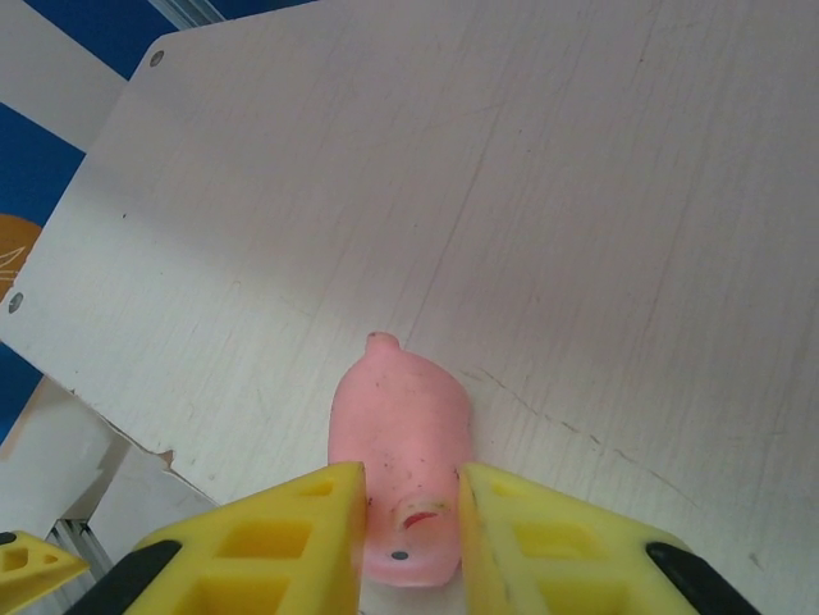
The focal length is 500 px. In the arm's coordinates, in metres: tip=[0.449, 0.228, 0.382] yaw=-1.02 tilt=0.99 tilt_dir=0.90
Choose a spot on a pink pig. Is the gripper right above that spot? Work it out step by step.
Pink pig: pixel (399, 419)
Spot straight below the gripper: (414, 487)
Offset right in the picture ≈ 0.000 m
Offset up in the picture ≈ 0.012 m
Picture right, in the arm's axes = (cos(yaw), sin(yaw)) = (cos(-1.02), sin(-1.02)) = (0.523, -0.852)
Picture up, in the arm's axes = (-sin(yaw), cos(yaw)) = (0.852, 0.523)
Move = offset right × picture right + offset up × picture up = 0.000 × (0.523, -0.852) + 0.012 × (0.852, 0.523) = (0.010, 0.006) m
Goal = tip + move = (0.449, 0.228) + (0.010, 0.006) = (0.459, 0.234) m
Distance to move = √(0.010² + 0.006²) = 0.012 m
Lined up (within 0.02 m)? 0.012 < 0.02, so yes
